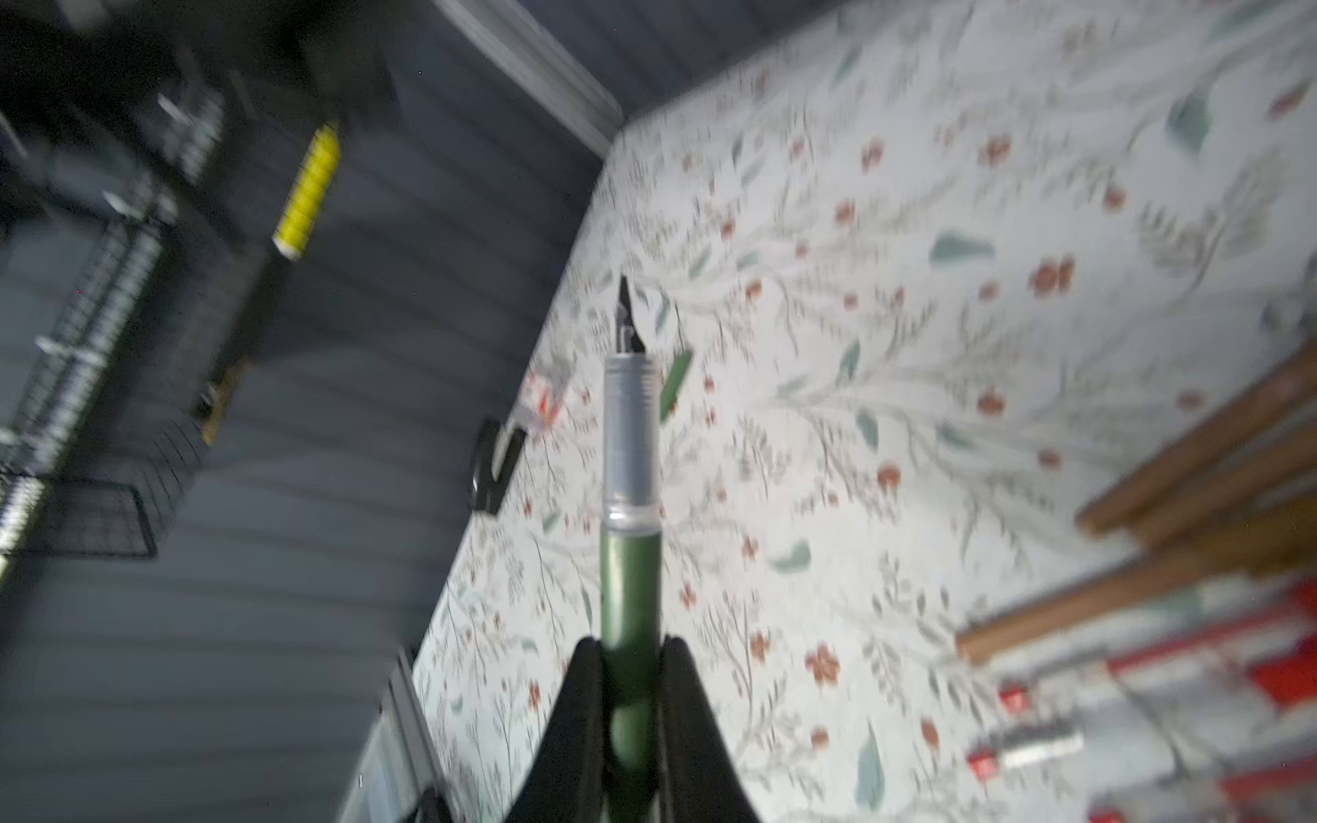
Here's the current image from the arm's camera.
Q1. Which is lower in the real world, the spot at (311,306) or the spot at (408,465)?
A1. The spot at (408,465)

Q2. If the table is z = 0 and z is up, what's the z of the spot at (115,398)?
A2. 341 mm

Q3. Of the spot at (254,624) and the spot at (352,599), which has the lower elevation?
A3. The spot at (352,599)

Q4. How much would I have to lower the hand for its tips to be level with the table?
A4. 173 mm

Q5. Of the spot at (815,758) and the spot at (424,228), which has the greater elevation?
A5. The spot at (424,228)

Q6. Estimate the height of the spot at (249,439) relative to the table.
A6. 241 mm

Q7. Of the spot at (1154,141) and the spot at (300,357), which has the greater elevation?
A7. The spot at (300,357)

